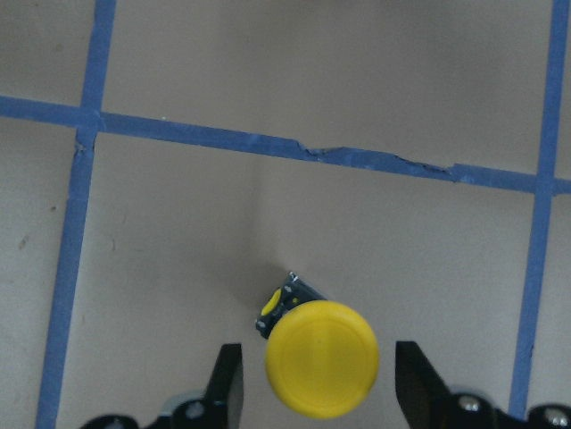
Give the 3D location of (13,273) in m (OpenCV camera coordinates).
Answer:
(-0.133, 0.028, 0.200)

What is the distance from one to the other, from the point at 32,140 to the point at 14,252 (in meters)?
0.055

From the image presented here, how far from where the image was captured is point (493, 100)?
0.714 feet

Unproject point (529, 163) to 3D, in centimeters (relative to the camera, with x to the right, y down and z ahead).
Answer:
(12.8, -2.7, 21.9)

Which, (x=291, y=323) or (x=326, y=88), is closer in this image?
(x=291, y=323)

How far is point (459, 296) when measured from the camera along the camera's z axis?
216 millimetres

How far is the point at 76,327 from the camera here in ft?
0.665

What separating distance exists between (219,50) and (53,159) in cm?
9.8

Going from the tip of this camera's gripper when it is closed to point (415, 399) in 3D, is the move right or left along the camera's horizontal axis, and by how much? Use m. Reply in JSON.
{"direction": "right", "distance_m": 0.028}

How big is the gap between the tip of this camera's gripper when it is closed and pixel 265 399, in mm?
64

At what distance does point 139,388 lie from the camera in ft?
0.672

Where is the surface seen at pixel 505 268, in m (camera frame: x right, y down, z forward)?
(0.115, 0.028, 0.218)

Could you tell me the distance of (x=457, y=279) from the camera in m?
0.216

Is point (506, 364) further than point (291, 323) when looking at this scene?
Yes

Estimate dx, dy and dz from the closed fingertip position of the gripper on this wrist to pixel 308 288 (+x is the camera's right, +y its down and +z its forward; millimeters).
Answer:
(-1, -21, 45)

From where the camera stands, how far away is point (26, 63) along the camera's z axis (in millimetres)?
201

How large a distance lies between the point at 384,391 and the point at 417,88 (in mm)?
157

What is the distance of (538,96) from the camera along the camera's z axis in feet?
0.720

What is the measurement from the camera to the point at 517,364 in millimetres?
218

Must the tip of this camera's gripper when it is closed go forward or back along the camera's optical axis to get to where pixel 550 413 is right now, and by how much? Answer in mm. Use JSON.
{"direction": "back", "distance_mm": 60}

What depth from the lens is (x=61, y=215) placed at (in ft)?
0.663

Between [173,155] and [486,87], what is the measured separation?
166mm

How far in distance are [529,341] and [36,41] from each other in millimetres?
294

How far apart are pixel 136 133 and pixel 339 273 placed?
0.403 feet
